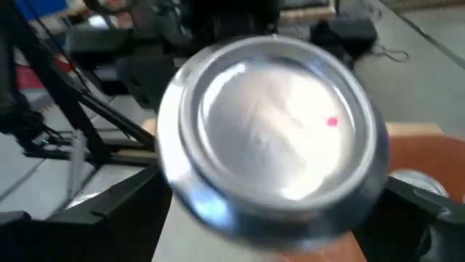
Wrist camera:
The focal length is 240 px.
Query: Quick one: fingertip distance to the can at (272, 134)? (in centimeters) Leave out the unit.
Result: 5
